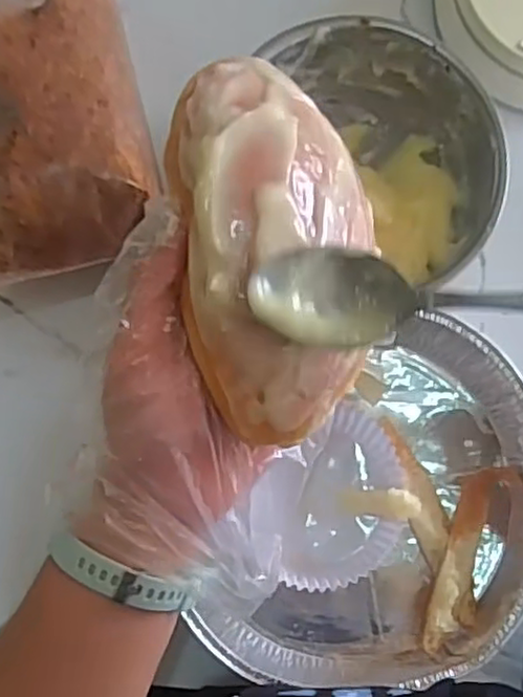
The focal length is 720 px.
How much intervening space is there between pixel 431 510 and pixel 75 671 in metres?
0.22

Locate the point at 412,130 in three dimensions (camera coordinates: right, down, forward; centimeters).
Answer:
(9.6, -13.2, 47.1)

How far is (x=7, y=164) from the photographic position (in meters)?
0.41

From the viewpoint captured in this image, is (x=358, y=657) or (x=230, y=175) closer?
(x=230, y=175)

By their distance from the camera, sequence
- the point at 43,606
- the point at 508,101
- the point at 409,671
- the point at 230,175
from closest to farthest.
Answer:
the point at 230,175 → the point at 43,606 → the point at 409,671 → the point at 508,101

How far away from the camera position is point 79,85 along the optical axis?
41.7cm

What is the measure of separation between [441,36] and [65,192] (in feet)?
0.86

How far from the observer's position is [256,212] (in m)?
0.26

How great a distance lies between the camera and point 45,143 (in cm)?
40.3

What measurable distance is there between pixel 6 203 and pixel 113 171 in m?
0.06

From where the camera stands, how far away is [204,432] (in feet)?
0.90

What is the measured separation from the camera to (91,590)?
0.28 m

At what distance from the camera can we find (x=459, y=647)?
378 mm

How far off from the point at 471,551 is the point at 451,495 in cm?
4.0

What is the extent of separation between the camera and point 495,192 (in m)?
0.42

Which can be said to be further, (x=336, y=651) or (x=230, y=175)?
(x=336, y=651)

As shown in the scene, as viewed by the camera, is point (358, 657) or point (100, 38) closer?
point (358, 657)

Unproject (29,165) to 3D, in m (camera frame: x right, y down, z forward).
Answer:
(-0.116, -0.089, 0.406)

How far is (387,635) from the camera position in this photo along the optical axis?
40.5 cm

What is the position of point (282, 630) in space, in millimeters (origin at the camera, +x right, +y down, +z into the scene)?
(12, 166, 402)

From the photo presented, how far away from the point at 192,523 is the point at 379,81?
30.6 cm

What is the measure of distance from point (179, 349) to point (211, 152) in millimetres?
68

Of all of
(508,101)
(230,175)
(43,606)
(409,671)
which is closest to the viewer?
(230,175)
